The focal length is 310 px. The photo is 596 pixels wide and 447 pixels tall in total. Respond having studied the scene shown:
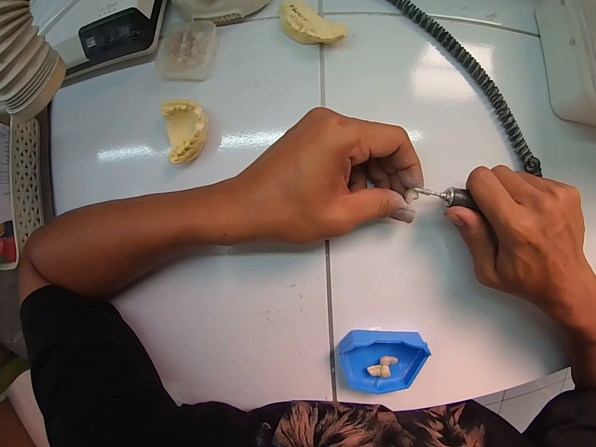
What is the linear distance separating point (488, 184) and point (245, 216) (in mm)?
170

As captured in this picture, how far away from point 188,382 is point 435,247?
1.007 feet

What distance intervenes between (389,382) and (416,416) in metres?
0.055

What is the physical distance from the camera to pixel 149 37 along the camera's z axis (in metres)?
0.227

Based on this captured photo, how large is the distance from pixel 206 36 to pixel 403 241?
259 mm

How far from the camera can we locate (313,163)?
0.182 meters

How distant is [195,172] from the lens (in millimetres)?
261

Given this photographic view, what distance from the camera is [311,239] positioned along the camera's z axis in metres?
0.204

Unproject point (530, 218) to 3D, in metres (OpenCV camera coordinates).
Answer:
(0.157, 0.000, 0.170)

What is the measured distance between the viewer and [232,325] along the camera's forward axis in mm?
284

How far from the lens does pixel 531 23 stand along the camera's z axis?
0.688ft

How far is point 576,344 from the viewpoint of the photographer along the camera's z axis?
208mm

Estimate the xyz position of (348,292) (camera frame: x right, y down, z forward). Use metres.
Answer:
(0.043, 0.061, 0.267)

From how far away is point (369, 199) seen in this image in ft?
0.693

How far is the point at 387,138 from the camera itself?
0.620ft

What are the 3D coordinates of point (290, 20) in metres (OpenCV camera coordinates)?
(-0.012, -0.172, 0.226)

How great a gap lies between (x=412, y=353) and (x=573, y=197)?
19.9cm
